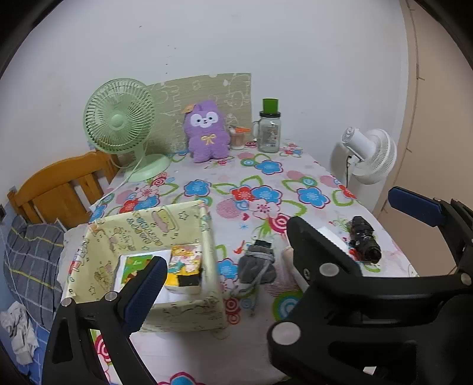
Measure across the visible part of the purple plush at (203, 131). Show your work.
Actual size ≈ 12.3 cm
Edges: (187, 136), (224, 127)
Size in the image = √((224 - 187)² + (136 - 127)²) = 38 px
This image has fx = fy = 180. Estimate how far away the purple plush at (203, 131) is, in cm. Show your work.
Distance from the camera = focal length × actual size / size in the image = 180 × 12.3 / 38 = 58.3 cm
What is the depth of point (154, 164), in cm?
54.5
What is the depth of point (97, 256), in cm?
21.3
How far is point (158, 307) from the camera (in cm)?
13.5
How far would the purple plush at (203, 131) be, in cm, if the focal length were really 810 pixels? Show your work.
Distance from the camera = focal length × actual size / size in the image = 810 × 12.3 / 38 = 262.2 cm
